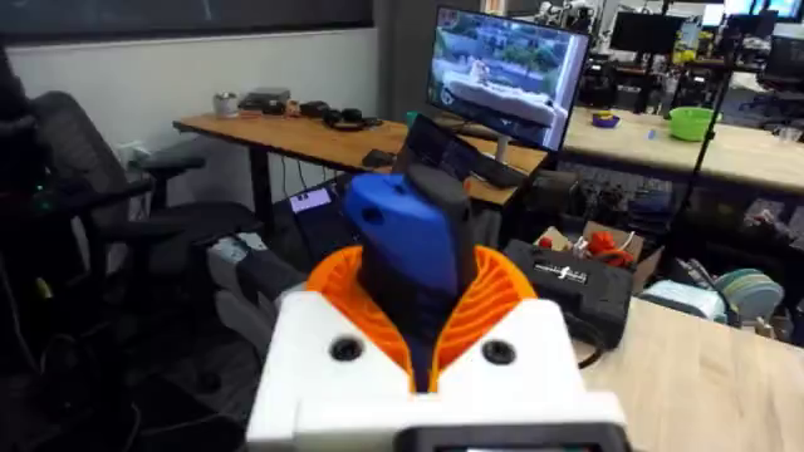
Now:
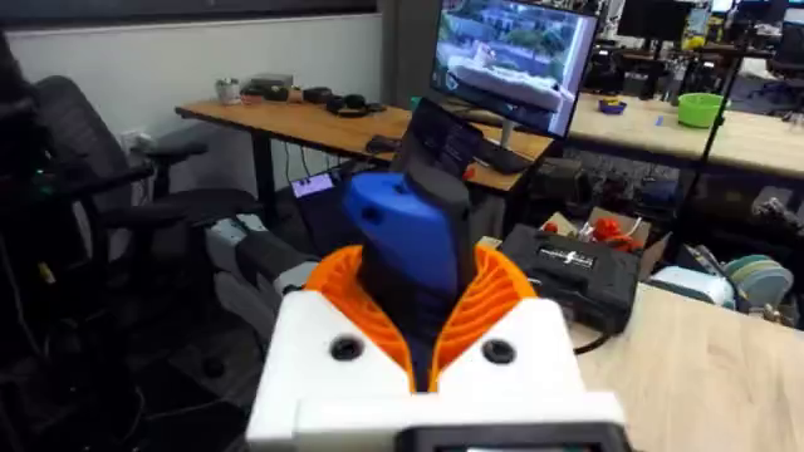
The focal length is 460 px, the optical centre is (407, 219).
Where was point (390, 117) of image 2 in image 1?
[386, 131]
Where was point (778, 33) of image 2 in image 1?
[767, 46]
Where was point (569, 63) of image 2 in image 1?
[562, 79]
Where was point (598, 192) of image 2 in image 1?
[592, 205]
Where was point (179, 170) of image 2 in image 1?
[176, 183]
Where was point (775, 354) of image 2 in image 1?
[766, 368]
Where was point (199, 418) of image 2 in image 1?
[195, 434]
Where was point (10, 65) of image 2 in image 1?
[11, 82]
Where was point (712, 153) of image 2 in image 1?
[704, 167]
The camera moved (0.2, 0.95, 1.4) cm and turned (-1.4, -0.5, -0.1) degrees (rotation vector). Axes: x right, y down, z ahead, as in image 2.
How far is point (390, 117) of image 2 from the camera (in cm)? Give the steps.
In image 1: (386, 131)
Lens distortion: small
Corrected for the turn = (386, 131) rotated by (1.4, 0.5, 0.1) degrees = (390, 119)
Shift in y = 119 − 117 = 2 px, too small to triangulate
Estimated depth ≈ 212.7 cm
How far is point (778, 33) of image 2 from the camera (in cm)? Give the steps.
In image 1: (767, 46)
Lens distortion: small
Corrected for the turn = (767, 46) rotated by (1.4, 0.5, 0.1) degrees = (777, 32)
Shift in x = 777 − 778 = -1 px, too small to triangulate
Estimated depth ≈ 664.4 cm
